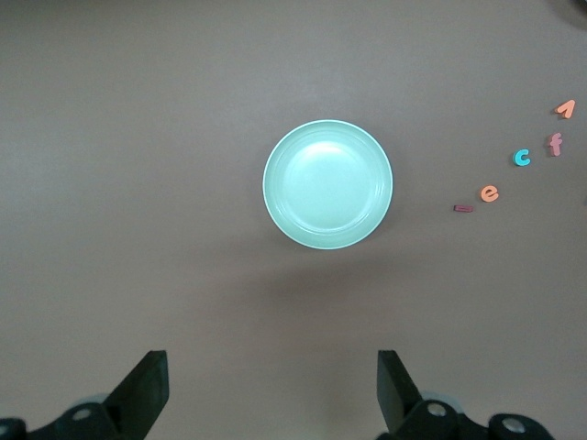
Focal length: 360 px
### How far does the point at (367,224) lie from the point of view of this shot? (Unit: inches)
Its depth is about 21.9 in.

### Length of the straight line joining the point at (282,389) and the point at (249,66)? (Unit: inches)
It's about 21.6 in.

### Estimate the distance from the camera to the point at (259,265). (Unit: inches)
That's 23.4 in.

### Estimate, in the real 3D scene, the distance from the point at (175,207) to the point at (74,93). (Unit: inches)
9.3 in

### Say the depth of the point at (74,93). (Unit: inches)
Maybe 21.8 in.

